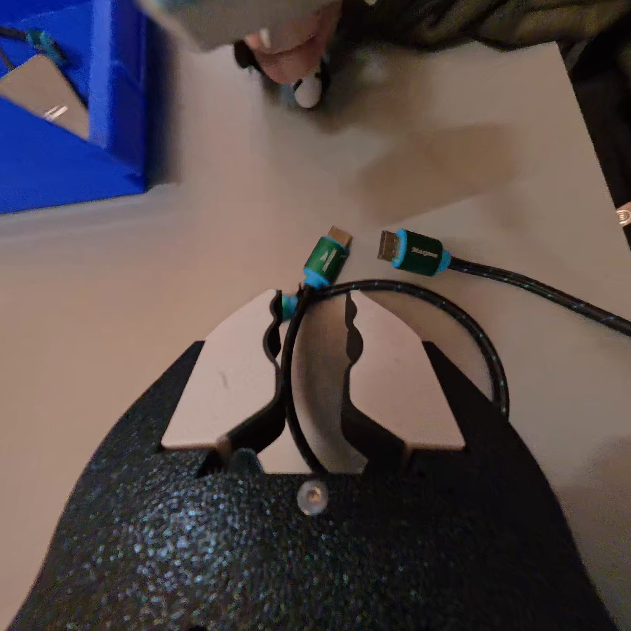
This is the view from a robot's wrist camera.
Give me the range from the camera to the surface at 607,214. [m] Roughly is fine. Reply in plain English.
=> The surface at 607,214 appears at a camera distance of 0.16 metres.
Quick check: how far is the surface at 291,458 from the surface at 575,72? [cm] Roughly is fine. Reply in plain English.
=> The actual distance between the surface at 291,458 and the surface at 575,72 is close to 35 centimetres.
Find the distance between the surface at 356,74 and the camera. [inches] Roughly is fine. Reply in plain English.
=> Seen from the camera, the surface at 356,74 lies at a depth of 8 inches.
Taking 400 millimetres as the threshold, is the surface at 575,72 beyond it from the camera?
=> No
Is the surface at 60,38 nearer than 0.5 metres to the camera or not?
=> Yes
